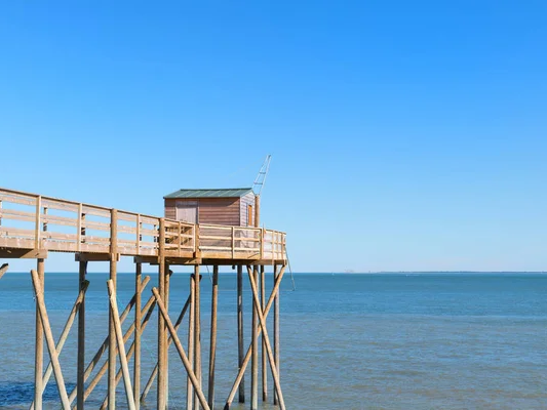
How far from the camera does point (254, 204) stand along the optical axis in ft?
93.9

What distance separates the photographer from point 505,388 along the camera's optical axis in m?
31.4

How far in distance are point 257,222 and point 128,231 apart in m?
8.22

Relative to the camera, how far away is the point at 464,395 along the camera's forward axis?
30.1m

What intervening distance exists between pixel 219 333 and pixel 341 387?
71.8 ft

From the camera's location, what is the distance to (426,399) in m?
29.1

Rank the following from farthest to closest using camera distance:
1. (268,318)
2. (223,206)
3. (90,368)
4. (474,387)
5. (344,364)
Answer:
1. (268,318)
2. (344,364)
3. (474,387)
4. (223,206)
5. (90,368)

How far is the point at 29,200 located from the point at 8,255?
1306 mm

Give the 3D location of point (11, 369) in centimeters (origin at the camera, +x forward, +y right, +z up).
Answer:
(3463, -1336, -841)

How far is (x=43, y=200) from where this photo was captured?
1550 cm

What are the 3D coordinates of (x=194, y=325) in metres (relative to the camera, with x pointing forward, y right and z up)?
(22.58, -2.63, -4.02)

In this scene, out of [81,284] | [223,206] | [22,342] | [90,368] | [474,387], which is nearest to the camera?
[81,284]

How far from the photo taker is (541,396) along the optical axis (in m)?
29.8

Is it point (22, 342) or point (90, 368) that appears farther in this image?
point (22, 342)

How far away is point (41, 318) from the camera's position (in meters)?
14.9

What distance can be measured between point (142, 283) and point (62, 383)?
4.73m

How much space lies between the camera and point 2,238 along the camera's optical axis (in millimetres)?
13863

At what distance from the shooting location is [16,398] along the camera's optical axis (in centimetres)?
2791

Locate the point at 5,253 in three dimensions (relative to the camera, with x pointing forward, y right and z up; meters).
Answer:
(15.00, -5.92, -1.08)

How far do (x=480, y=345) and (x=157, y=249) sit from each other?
109 feet

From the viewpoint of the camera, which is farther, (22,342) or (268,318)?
(268,318)

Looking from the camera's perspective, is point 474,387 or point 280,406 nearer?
point 280,406

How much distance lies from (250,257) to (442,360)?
68.9 ft
